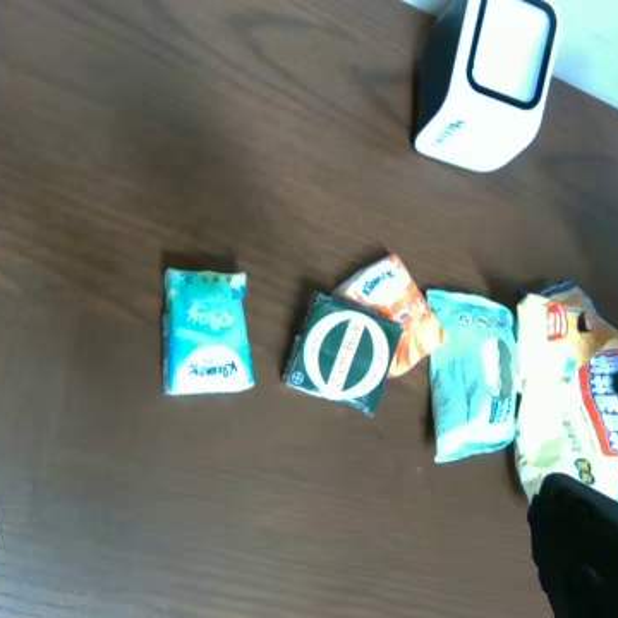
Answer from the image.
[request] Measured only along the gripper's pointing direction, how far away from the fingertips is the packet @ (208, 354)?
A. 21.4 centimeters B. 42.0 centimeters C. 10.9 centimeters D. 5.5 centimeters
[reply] A
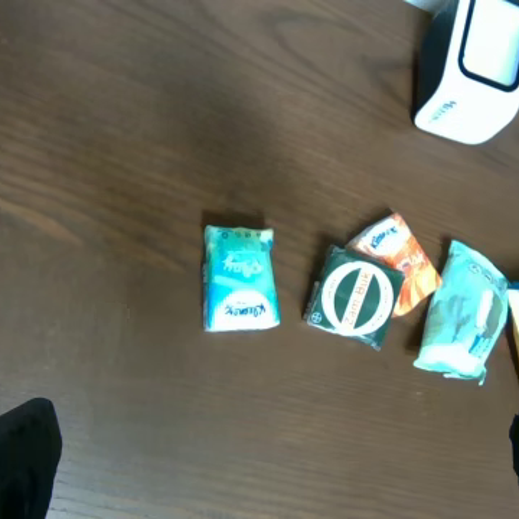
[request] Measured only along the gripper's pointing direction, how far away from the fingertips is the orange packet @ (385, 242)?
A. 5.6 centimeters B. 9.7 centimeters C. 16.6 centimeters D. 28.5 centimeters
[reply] D
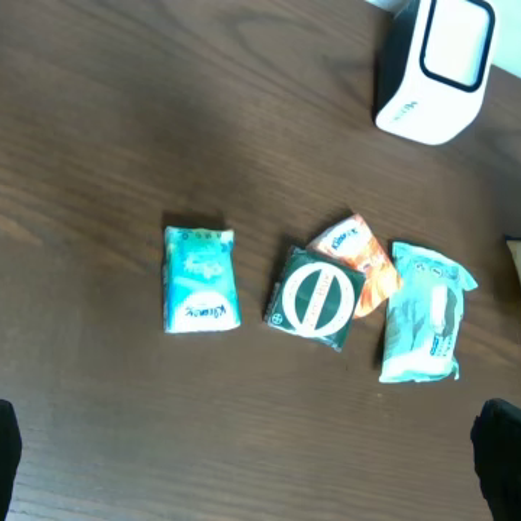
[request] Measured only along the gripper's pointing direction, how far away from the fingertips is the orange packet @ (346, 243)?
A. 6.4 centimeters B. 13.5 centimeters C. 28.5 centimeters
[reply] C
